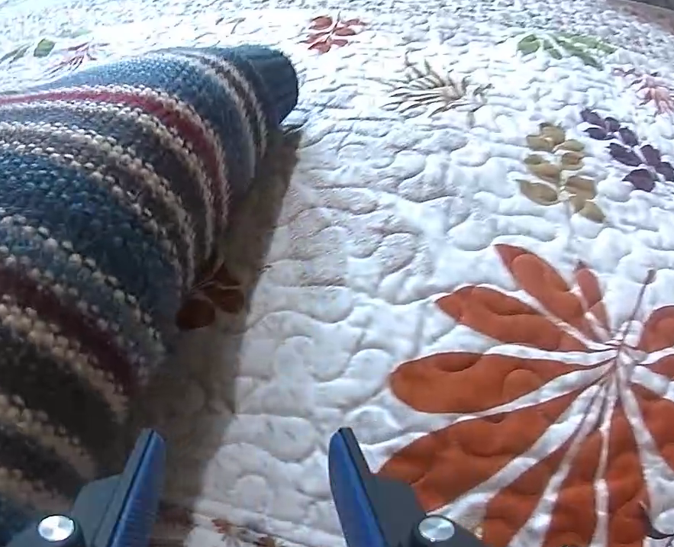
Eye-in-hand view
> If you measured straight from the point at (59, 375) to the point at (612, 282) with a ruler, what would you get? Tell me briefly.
Straight line: 25 cm.
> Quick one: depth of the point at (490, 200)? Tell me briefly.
25 cm from the camera.
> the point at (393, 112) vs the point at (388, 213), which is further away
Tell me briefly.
The point at (393, 112) is the more distant one.
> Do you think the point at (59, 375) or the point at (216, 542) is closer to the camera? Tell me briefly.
The point at (59, 375) sits closer.
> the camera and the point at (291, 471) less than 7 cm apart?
no
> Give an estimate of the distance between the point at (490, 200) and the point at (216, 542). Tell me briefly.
They're about 22 cm apart.
